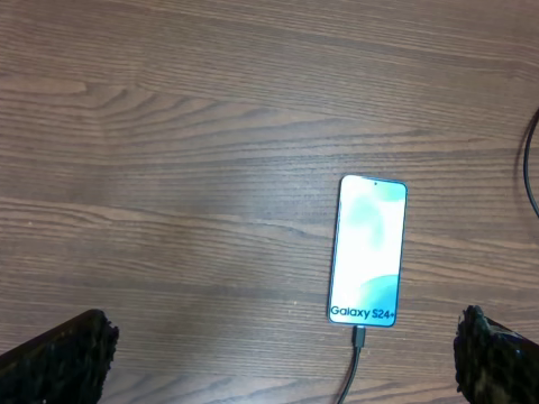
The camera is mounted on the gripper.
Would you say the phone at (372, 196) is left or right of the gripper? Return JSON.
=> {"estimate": "right"}
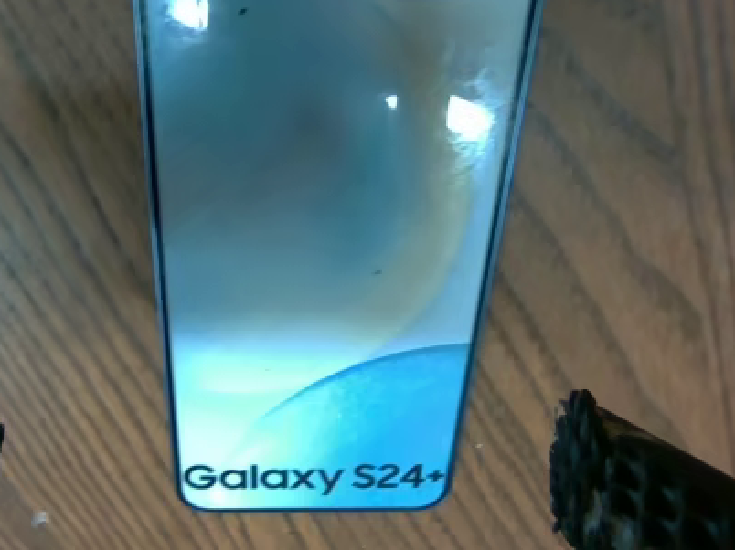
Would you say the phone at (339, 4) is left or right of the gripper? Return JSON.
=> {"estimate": "right"}
